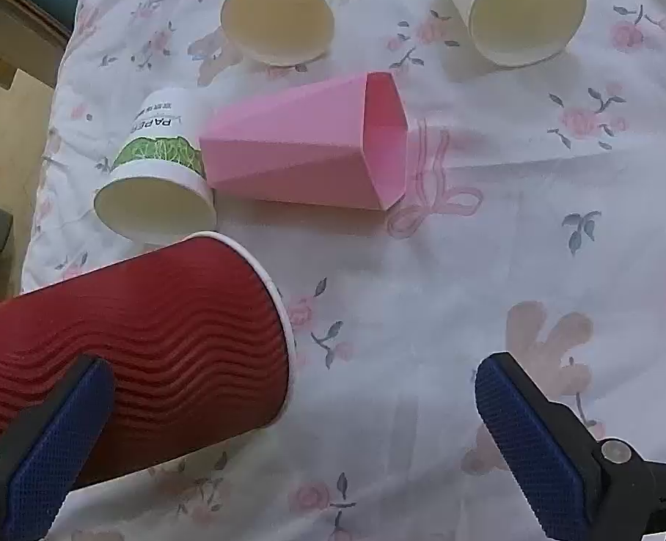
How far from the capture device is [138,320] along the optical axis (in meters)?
0.133

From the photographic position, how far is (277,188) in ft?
0.696

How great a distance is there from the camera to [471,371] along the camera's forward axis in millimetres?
185

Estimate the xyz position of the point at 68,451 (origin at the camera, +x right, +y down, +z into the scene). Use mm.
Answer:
(-58, 42, 83)

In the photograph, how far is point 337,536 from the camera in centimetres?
18.4

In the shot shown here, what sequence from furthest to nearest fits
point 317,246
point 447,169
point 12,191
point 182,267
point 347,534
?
point 12,191 → point 317,246 → point 447,169 → point 347,534 → point 182,267

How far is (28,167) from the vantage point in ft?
4.453

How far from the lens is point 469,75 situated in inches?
8.56

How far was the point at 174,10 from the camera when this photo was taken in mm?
340

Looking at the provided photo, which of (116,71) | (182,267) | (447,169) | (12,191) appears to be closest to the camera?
(182,267)

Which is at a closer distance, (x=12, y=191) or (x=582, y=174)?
(x=582, y=174)

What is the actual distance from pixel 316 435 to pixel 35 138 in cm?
171.5

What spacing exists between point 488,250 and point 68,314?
170mm

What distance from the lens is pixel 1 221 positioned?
126.8cm

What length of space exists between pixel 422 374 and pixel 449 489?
0.053 metres

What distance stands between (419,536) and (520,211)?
15.1cm

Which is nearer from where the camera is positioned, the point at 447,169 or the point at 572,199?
the point at 572,199

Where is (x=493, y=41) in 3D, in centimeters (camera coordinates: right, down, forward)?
(8.3, -11.2, 19.5)

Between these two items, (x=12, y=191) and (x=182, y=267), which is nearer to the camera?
(x=182, y=267)

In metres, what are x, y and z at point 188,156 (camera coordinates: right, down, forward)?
(-0.077, -0.060, 0.226)

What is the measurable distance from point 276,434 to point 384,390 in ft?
0.195

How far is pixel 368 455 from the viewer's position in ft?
0.633

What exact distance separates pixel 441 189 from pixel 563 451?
0.156 metres
